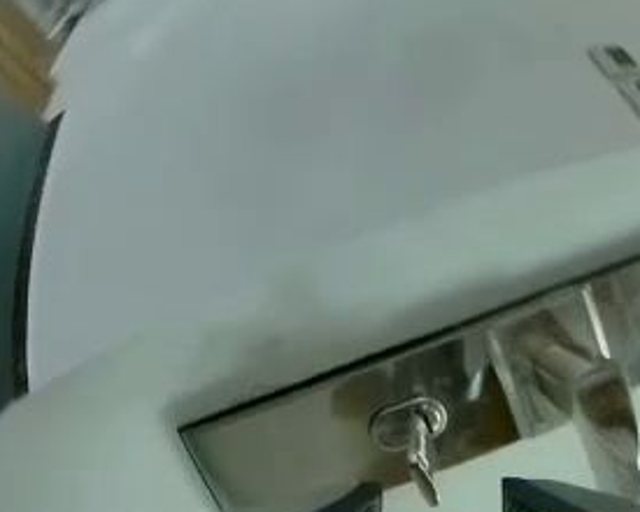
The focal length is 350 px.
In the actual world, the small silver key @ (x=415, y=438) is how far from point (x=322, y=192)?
About 116 mm.
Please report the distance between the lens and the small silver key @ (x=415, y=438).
About 126 mm.
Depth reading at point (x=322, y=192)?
About 165 mm.
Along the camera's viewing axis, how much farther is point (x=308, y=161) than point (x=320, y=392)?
About 28 mm.
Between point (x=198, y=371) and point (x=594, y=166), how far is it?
About 201 mm.
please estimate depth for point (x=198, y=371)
About 160 mm.
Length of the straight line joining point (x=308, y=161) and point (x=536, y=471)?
About 184 mm.
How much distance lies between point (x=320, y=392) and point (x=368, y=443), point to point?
About 31 mm.
